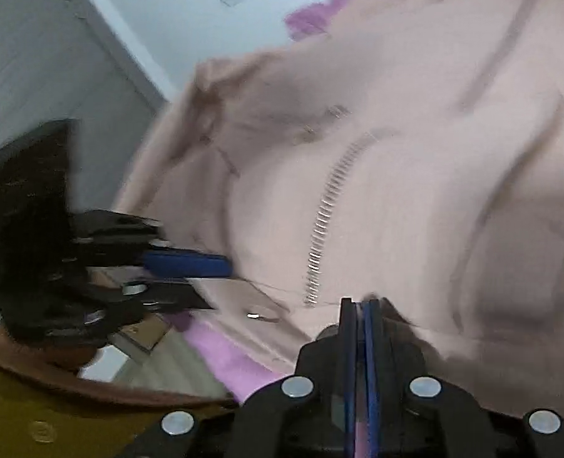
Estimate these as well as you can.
[INFO] point (90, 109) depth (from camera): 4.5ft
[INFO] point (189, 59) observed depth: 4.2ft
[INFO] point (346, 357) range from camera: 0.3ft
[INFO] sensor-to-point (148, 21) distance: 4.1ft
[INFO] greater camera distance (point (58, 231), point (136, 32)): point (136, 32)
